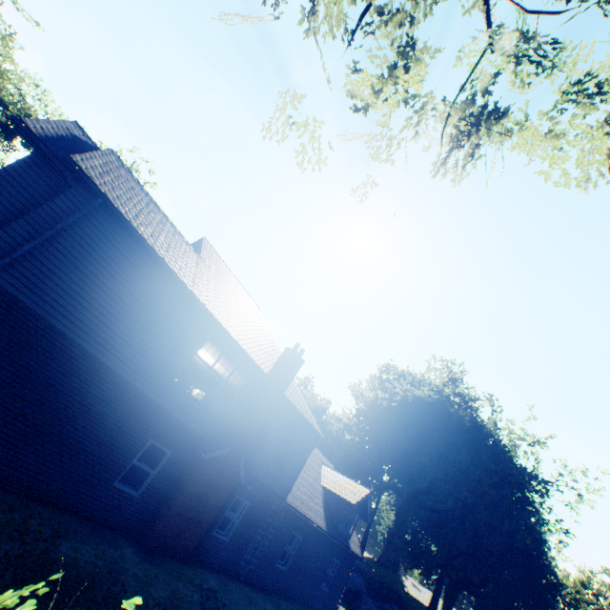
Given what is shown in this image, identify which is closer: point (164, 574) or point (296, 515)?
point (164, 574)

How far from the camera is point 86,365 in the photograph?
8922mm

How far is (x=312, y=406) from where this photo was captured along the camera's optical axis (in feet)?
217

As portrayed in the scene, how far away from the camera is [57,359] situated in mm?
8438

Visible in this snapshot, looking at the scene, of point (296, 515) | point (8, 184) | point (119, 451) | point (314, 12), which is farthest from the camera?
point (296, 515)

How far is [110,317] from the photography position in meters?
9.29

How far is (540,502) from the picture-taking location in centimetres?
3281

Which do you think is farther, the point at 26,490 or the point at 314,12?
the point at 26,490

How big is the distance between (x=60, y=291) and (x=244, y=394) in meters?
7.51

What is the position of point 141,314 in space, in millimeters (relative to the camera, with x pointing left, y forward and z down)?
(5322, 9930, 295)

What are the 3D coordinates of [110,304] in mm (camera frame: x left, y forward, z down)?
(5926, 9273, -14)

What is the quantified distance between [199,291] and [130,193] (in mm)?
4065

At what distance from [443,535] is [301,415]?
4467 cm

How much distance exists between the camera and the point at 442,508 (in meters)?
43.0

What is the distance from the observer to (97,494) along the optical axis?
930cm

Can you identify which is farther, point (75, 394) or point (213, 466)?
point (213, 466)

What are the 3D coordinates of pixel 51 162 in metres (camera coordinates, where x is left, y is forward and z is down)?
(6.67, 8.04, -3.76)

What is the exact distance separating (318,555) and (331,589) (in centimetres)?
323

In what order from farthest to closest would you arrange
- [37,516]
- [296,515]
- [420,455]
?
1. [420,455]
2. [296,515]
3. [37,516]

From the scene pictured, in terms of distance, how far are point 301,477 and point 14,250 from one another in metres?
17.3

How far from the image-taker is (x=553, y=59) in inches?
200

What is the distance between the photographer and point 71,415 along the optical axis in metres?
8.73

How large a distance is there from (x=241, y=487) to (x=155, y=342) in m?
7.60
